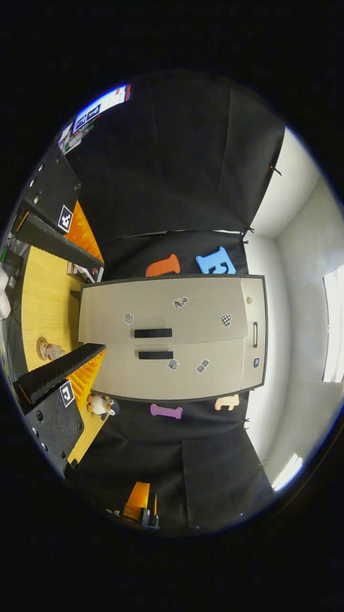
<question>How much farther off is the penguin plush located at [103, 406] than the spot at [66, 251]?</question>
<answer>About 533 millimetres</answer>
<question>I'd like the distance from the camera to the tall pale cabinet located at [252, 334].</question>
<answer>About 561 millimetres</answer>
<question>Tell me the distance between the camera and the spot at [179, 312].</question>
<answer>About 501 millimetres</answer>
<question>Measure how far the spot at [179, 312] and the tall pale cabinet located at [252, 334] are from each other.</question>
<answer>About 388 millimetres</answer>
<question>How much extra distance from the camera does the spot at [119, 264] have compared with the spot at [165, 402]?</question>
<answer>About 600 millimetres</answer>
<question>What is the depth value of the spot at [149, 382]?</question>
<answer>About 523 millimetres</answer>
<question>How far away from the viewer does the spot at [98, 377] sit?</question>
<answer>About 534 millimetres</answer>
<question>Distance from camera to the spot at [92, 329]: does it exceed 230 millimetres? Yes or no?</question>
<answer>Yes</answer>
